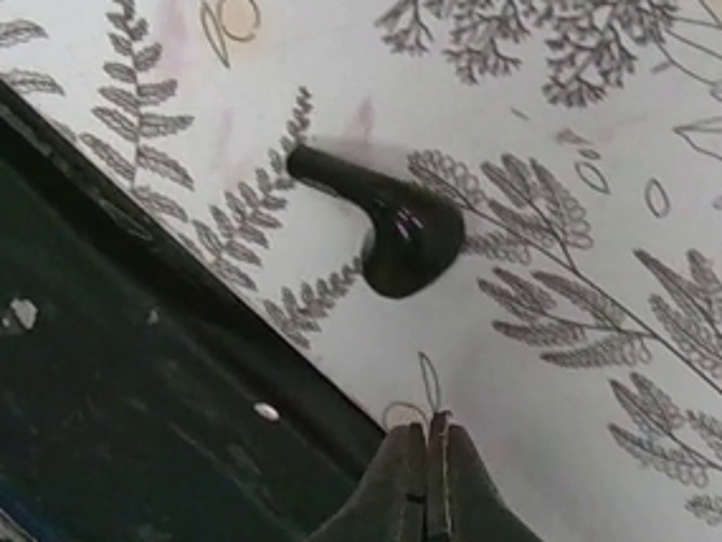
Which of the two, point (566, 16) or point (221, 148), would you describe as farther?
point (221, 148)

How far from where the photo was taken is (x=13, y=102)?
0.600 feet

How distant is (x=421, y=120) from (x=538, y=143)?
0.061ft

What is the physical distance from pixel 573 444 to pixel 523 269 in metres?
0.031

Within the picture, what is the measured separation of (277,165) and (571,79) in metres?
0.050

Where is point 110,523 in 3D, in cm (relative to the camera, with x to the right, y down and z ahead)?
(-5.1, 5.2, 20.5)

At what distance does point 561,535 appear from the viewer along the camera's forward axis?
169 millimetres

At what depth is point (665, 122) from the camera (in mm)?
145

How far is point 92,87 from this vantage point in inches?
6.88

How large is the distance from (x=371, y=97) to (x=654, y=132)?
4.4cm

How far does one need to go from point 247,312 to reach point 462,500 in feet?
0.269

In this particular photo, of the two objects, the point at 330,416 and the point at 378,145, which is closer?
the point at 378,145

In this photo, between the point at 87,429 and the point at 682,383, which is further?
the point at 87,429

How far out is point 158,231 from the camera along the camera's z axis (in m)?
0.183

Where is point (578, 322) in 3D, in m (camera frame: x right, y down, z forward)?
(0.035, 0.008, 0.158)

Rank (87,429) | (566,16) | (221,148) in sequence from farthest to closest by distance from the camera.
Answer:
(87,429) > (221,148) > (566,16)

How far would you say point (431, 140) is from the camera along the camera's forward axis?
0.157m

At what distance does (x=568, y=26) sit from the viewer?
146 millimetres

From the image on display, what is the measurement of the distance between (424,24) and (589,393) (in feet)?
0.211

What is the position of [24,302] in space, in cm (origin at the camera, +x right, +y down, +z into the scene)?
(-6.5, 0.6, 19.7)

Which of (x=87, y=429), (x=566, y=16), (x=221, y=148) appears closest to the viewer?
(x=566, y=16)

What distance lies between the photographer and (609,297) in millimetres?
155

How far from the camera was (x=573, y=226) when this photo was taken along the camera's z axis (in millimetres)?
154
